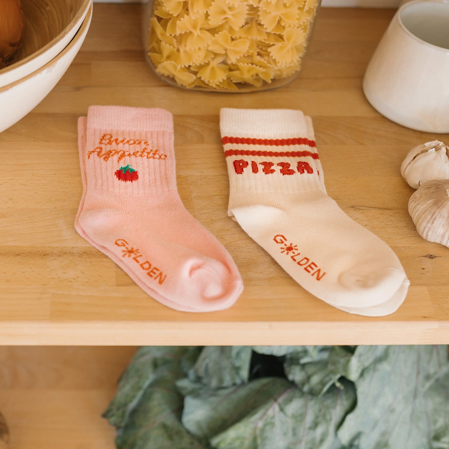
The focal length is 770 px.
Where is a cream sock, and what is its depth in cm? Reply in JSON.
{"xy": [303, 212], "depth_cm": 53.8}
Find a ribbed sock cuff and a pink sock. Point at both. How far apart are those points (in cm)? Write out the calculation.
Ribbed sock cuff: pixel (262, 123), depth ≈ 58.7 cm
Pink sock: pixel (148, 212), depth ≈ 53.3 cm
Gap in the image plane ≈ 10.7 cm
Depth gap = 58.7 − 53.3 = 5.4 cm
Distance = √(gap in the image plane² + depth gap²) = √(10.7² + 5.4²) = 12.0 cm
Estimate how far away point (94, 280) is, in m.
0.491
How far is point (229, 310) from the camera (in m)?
0.484
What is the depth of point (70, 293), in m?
0.484
